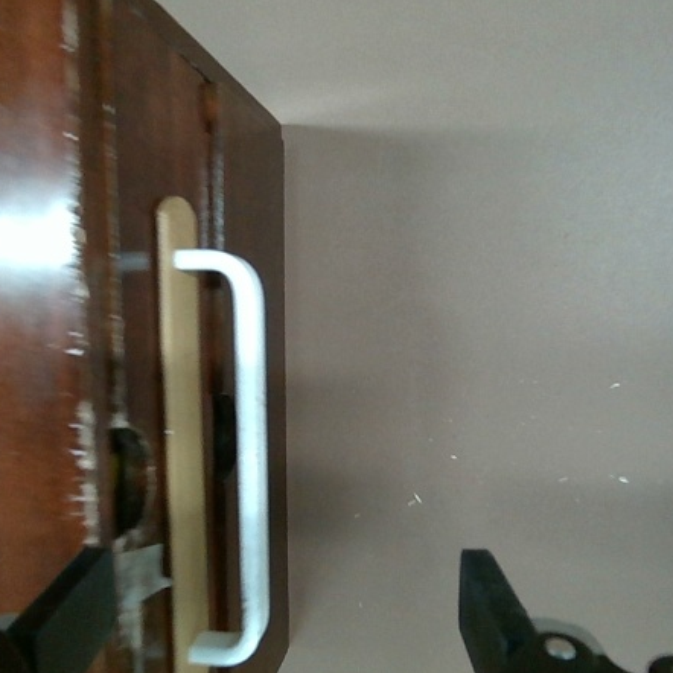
How much should the claw move across and up or down to aim at the handle at (250,442)?
A: left by 17 mm; up by 25 mm
B: left by 17 mm; down by 25 mm
A: left by 17 mm; up by 25 mm
How far in the gripper's pointing direction does the handle at (250,442) lie beyond the fingertips?
A: 40 mm
B: 60 mm
B: 60 mm
